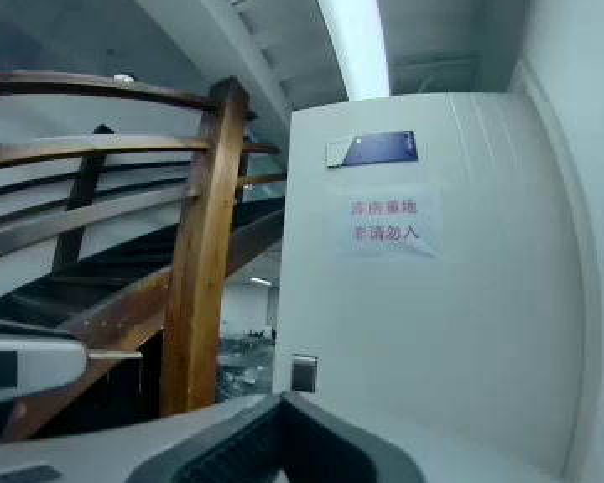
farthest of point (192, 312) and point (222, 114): point (222, 114)
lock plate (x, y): (304, 373)
